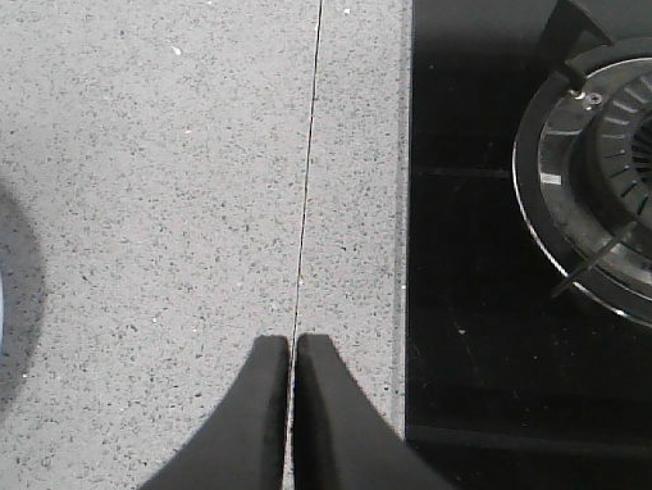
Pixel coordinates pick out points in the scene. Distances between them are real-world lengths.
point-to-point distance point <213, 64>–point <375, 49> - 10.7 centimetres
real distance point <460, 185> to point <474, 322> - 8.2 centimetres
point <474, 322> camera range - 34.2 centimetres
